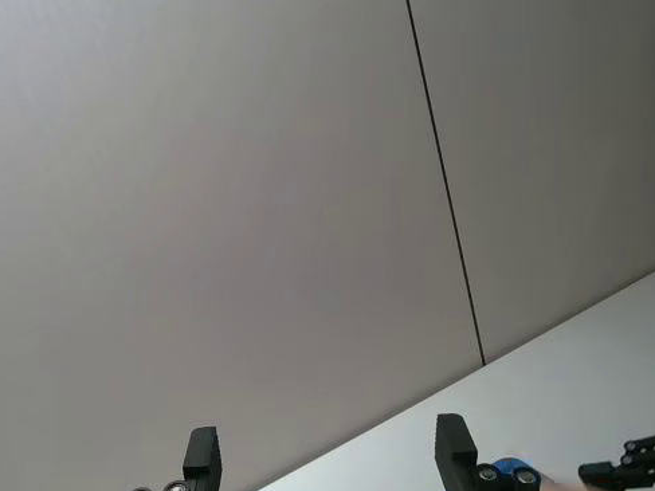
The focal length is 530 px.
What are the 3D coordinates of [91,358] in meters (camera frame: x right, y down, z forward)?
(-0.221, 0.107, 0.481)

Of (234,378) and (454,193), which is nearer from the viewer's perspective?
(234,378)

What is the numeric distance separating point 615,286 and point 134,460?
0.687 meters

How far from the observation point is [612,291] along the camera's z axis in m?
0.785

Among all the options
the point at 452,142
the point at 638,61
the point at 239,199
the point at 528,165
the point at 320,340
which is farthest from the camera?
the point at 638,61

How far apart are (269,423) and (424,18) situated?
476 mm

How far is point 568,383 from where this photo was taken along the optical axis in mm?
622

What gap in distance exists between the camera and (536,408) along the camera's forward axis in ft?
1.943

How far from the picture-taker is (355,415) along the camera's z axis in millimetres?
620

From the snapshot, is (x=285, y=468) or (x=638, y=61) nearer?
(x=285, y=468)

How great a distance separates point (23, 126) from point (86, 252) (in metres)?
0.119

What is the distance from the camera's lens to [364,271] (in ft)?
1.967

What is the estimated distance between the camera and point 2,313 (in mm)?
444

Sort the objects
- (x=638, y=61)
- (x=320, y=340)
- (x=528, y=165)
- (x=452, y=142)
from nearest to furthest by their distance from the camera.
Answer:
(x=320, y=340) → (x=452, y=142) → (x=528, y=165) → (x=638, y=61)

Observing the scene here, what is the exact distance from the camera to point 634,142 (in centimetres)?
75.5

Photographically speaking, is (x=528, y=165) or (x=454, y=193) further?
(x=528, y=165)

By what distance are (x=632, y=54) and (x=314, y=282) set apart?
21.13 inches

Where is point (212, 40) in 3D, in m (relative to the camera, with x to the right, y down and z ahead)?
(-0.108, -0.192, 0.496)

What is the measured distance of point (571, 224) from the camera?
72.8 cm

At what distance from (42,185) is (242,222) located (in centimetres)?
18.4

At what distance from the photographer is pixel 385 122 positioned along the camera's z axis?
0.587 meters

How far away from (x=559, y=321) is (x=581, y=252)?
9.9 cm

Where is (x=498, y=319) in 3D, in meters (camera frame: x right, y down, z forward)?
(0.222, 0.097, 0.698)
